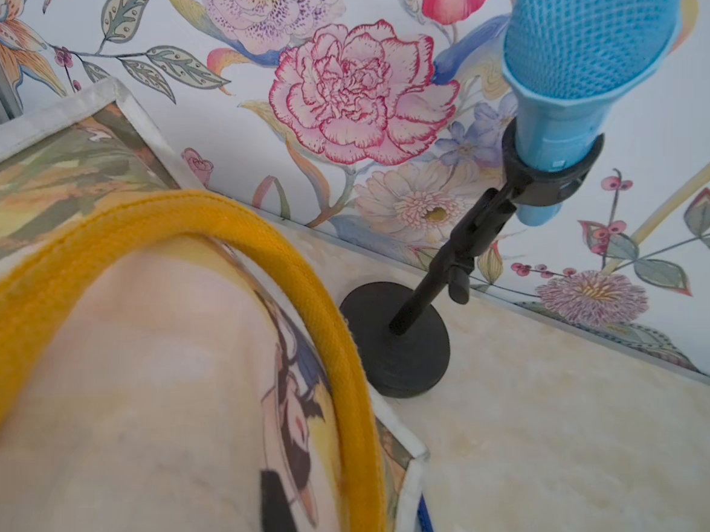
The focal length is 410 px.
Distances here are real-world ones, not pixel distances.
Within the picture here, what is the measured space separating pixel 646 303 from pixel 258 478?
484mm

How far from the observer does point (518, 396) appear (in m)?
0.439

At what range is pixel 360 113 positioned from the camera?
380mm

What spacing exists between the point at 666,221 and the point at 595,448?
19.3cm

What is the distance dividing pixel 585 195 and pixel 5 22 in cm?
59.6

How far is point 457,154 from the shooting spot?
394 mm

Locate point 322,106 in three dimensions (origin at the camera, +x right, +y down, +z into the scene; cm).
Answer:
(-3.3, -13.7, 38.1)

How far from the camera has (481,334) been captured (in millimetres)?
468

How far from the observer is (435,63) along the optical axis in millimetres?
342

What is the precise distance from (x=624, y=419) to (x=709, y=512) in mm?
81

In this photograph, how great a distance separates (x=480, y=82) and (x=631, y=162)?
0.423 ft

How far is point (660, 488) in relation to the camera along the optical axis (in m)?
0.429

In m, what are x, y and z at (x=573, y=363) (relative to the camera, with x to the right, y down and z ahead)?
(0.210, 0.093, 0.478)

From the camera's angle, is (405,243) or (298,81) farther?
(405,243)

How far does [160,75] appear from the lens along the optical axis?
0.384m

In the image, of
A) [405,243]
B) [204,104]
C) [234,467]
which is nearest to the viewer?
[234,467]

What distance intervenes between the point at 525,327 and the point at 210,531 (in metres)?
0.465

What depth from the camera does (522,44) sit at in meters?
0.177

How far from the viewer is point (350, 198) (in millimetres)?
451

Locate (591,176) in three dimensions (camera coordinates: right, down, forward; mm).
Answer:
(181, -67, 386)

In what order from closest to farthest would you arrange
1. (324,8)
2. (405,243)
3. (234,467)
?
1. (234,467)
2. (324,8)
3. (405,243)

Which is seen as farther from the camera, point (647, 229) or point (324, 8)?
point (647, 229)

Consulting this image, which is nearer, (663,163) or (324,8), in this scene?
(324,8)
